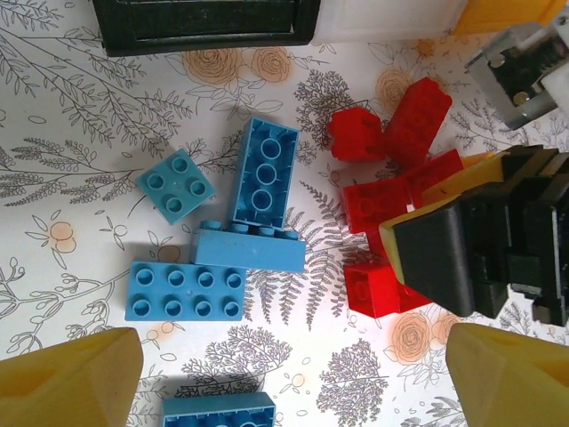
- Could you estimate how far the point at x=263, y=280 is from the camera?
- 9.0 inches
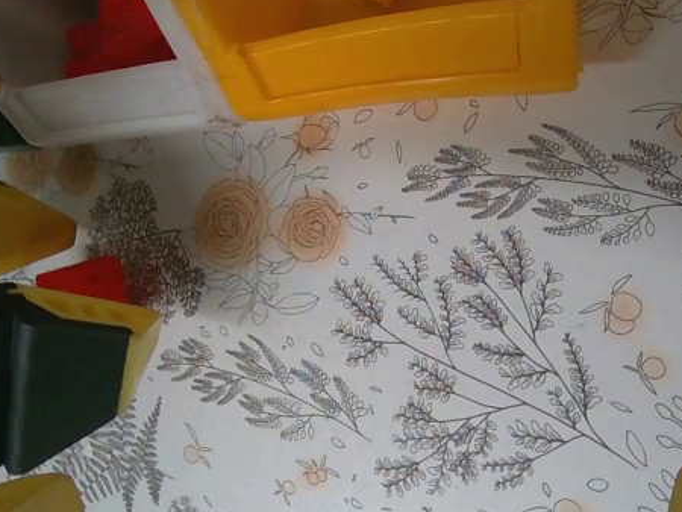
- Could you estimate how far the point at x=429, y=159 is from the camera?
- 8.6 inches
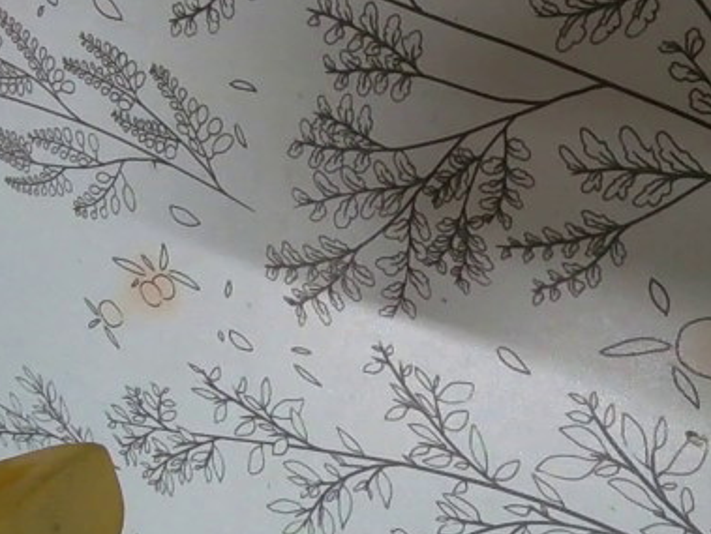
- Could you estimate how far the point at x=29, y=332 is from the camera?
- 6.4 inches
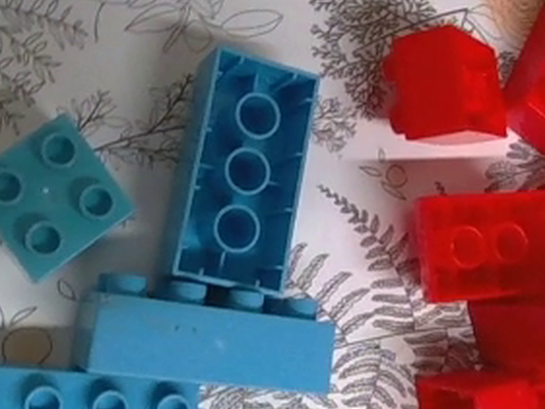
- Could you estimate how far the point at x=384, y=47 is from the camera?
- 9.9 inches
